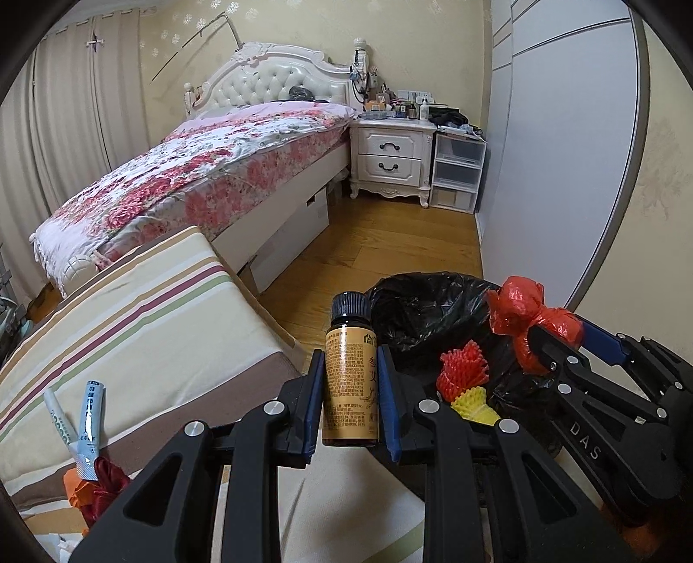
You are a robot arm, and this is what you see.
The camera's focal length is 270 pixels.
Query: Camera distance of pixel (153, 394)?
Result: 14.2 cm
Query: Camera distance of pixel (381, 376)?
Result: 10.3 cm
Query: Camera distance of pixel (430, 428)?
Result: 7.0 cm
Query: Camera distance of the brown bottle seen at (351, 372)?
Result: 10.4 cm
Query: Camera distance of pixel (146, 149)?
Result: 201.4 cm
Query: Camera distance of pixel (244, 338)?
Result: 17.9 cm
